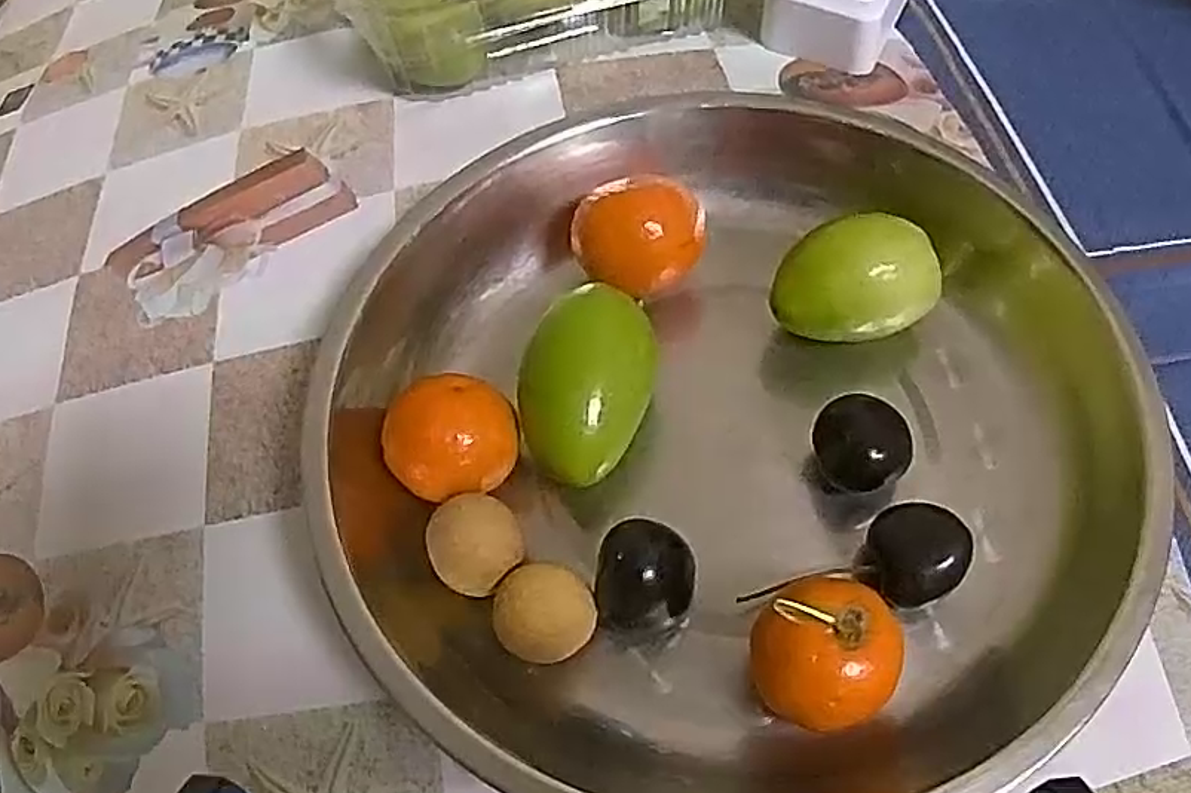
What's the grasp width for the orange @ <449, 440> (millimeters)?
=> Roughly 36 millimeters.
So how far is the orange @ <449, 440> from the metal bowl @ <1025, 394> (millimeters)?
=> Roughly 169 millimeters.
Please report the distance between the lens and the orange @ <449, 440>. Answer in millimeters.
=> Roughly 228 millimeters.
